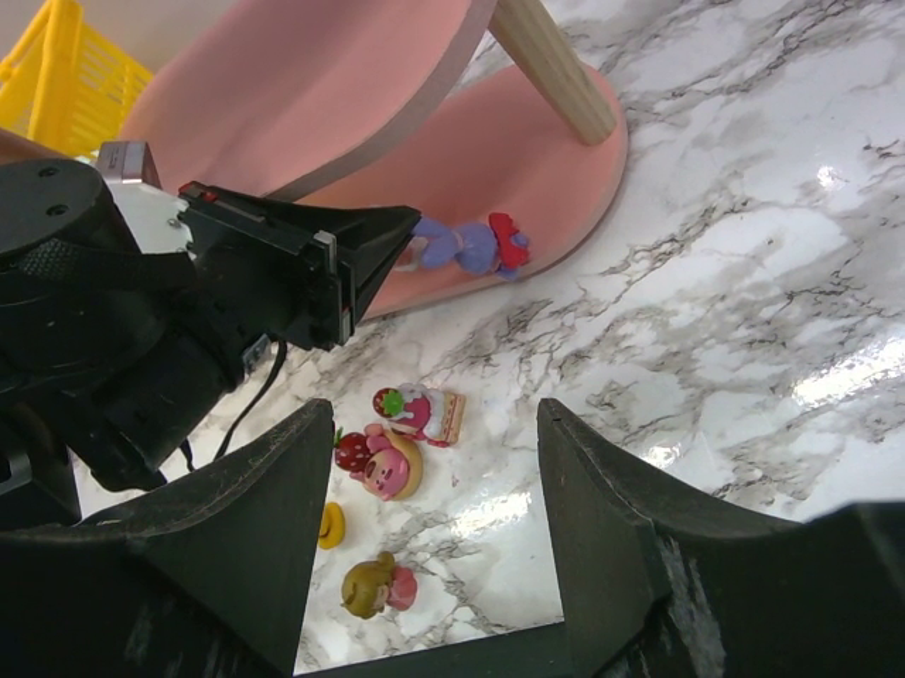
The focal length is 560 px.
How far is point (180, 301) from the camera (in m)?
0.239
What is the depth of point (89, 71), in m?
0.537
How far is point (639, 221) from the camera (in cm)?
38.0
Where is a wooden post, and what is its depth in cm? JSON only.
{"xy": [523, 27], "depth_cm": 28.4}
